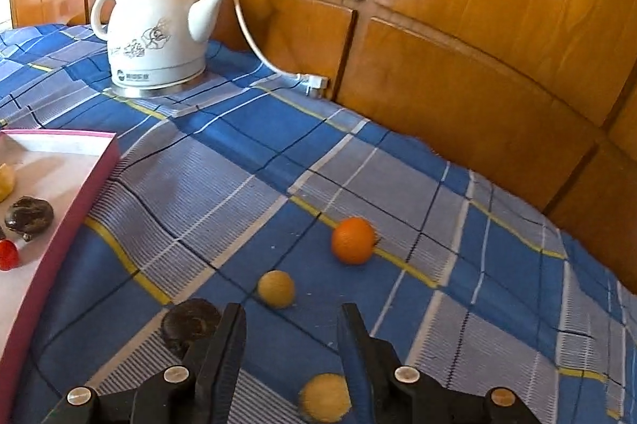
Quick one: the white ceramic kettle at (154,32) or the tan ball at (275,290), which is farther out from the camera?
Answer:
Between the tan ball at (275,290) and the white ceramic kettle at (154,32), the greater distance from the camera belongs to the white ceramic kettle.
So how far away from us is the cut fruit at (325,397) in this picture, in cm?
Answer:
The distance between the lens and the cut fruit at (325,397) is 18.1 cm.
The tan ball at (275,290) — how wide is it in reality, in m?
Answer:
To grasp the tan ball at (275,290), the gripper must open about 0.029 m.
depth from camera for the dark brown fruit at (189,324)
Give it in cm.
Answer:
The dark brown fruit at (189,324) appears at a camera distance of 19.7 cm.
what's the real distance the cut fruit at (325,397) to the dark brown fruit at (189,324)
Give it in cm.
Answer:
The segment joining the cut fruit at (325,397) and the dark brown fruit at (189,324) has a length of 9.6 cm.
